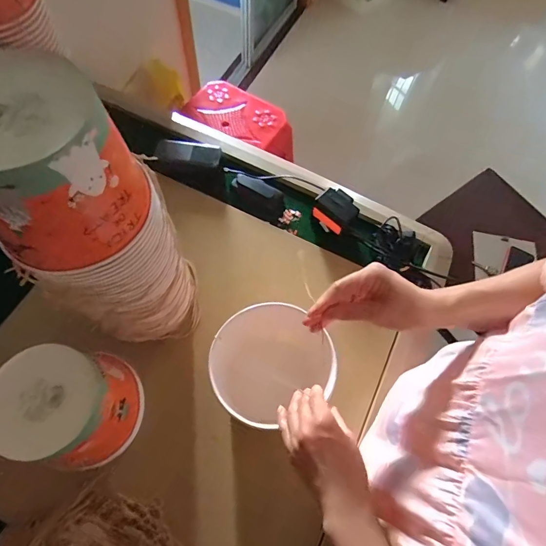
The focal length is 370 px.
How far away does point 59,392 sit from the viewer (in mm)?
453

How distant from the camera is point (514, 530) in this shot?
237mm

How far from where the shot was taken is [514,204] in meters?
1.148

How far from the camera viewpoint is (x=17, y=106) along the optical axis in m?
0.296

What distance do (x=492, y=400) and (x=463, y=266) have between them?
2.944ft

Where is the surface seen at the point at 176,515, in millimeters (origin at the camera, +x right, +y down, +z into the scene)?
(-134, 337, 516)

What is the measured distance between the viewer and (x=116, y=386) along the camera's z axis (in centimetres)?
49.7

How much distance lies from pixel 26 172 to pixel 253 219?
0.476 metres

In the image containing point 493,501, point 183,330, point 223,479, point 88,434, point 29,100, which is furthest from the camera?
point 183,330

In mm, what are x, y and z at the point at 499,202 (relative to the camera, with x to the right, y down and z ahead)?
(703, -220, 1152)

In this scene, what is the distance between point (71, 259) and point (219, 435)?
1.174 ft

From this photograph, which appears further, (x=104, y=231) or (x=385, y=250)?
(x=385, y=250)

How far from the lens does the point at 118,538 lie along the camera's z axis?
48.5cm

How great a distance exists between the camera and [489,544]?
244mm

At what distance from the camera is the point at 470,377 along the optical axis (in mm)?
332

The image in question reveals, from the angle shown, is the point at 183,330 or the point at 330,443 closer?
the point at 330,443

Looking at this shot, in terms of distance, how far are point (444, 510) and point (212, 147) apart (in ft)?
2.253

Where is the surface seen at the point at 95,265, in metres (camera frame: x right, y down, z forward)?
(-0.185, -0.007, 0.387)

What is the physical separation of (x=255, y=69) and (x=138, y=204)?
2241 millimetres

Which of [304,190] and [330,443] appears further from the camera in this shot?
[304,190]

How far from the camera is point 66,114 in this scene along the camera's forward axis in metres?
0.297

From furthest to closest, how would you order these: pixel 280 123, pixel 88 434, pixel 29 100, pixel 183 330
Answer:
pixel 280 123, pixel 183 330, pixel 88 434, pixel 29 100

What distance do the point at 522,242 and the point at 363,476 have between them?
3.364ft
